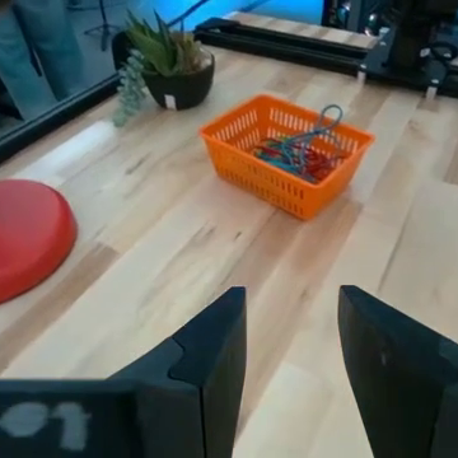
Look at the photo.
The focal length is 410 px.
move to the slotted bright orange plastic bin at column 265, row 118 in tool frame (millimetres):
left: 4, up: 15, forward: 416
